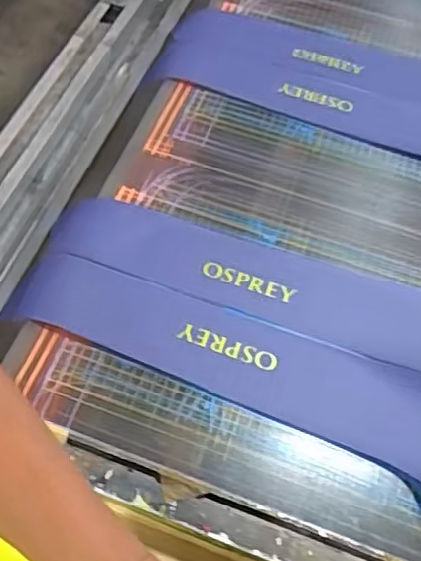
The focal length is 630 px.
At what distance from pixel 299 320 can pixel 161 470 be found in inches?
8.46

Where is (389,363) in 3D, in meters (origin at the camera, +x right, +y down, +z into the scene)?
(0.160, 0.079, 0.606)

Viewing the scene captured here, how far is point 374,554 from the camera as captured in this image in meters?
0.47

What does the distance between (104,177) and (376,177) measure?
31.3cm

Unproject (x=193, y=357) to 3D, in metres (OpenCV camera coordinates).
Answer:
(-0.018, 0.072, 0.580)

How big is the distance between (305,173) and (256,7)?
355mm

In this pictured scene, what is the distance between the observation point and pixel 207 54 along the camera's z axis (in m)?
0.90

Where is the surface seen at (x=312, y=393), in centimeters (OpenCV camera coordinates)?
(8.7, 10.3, 57.4)

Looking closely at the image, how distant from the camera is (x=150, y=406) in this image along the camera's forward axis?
541 millimetres

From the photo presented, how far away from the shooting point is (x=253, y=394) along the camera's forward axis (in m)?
0.56

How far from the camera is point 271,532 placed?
466 millimetres

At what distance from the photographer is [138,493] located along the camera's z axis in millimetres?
464

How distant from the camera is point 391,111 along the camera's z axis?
83.7 centimetres

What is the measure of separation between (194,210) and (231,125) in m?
0.16

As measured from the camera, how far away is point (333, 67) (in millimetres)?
903

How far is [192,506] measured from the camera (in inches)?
18.26

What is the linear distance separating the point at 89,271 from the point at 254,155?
0.26 metres
